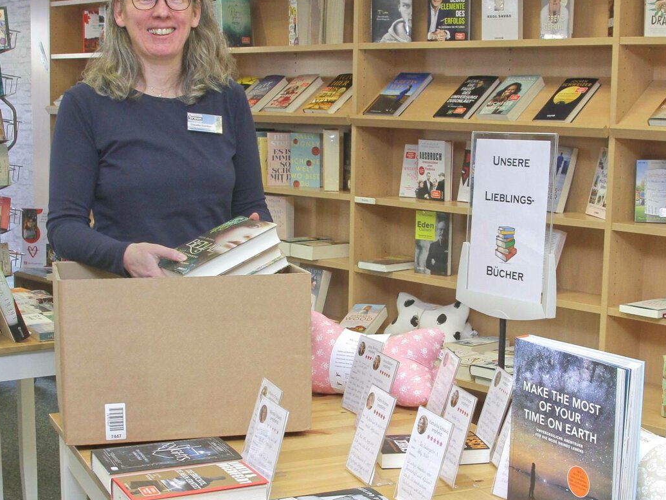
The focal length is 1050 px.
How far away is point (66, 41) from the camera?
6580 mm

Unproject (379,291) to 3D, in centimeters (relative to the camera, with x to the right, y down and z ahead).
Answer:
(21, 19, 482)

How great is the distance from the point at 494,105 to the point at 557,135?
2233 mm

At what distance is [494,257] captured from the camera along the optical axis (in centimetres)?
212

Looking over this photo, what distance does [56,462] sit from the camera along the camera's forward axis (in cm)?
441

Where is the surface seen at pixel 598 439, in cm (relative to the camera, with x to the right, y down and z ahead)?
(35, 25, 138)

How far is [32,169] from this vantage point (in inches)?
303

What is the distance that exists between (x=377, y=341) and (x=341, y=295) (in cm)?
288

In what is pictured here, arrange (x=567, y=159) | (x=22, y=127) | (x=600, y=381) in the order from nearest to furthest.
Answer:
1. (x=600, y=381)
2. (x=567, y=159)
3. (x=22, y=127)

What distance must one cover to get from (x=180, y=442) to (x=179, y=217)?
0.63 m

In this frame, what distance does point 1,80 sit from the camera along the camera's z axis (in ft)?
17.9

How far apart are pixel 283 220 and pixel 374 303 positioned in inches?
26.9

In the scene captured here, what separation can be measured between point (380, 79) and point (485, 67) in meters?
0.49

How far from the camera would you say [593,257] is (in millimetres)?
4014

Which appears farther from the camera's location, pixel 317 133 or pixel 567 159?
pixel 317 133

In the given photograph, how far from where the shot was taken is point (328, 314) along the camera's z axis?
5015 mm

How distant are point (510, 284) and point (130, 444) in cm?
80

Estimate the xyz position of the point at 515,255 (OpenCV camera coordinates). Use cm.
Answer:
(36, 1, 208)

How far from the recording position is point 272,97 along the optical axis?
5.03 m

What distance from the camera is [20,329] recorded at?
2.88 metres

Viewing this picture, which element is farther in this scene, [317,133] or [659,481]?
[317,133]

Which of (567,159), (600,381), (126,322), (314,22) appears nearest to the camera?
(600,381)

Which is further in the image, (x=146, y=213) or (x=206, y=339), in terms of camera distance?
(x=146, y=213)
